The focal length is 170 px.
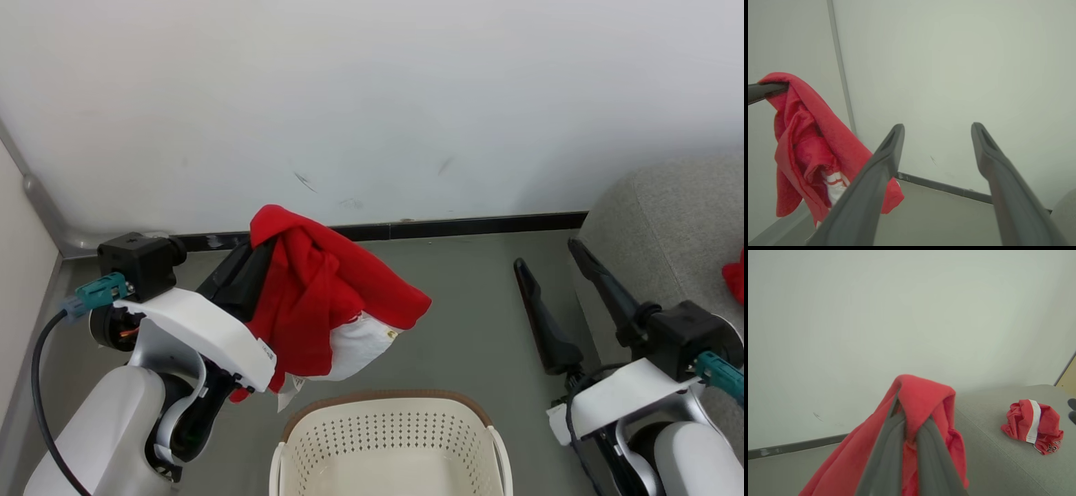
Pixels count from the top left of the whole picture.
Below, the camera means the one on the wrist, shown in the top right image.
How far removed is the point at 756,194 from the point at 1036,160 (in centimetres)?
109.0

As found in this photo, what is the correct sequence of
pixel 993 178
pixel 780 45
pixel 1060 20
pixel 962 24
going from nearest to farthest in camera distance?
1. pixel 993 178
2. pixel 1060 20
3. pixel 962 24
4. pixel 780 45

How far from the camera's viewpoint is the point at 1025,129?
0.602m

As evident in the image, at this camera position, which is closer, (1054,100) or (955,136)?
(1054,100)

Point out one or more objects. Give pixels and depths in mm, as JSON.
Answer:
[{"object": "plain matte wall", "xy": [984, 67], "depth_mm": 616}]

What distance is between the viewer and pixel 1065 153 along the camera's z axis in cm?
55.7

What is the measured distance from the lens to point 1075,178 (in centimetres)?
56.4

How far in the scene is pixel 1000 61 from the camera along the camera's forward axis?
0.581 m

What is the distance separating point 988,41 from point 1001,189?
0.648m

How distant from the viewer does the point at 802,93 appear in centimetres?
18.0

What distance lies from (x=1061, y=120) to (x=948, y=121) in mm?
417

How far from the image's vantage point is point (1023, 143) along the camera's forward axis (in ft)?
2.042

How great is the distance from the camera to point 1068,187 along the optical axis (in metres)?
0.585

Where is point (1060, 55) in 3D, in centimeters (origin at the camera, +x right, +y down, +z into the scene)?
(46.1, -21.2, 48.6)

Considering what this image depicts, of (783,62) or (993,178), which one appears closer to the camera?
(993,178)

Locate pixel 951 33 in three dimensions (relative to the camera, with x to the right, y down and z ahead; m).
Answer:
(0.149, -0.332, 0.640)

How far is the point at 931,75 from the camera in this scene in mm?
732

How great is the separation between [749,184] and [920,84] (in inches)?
29.79
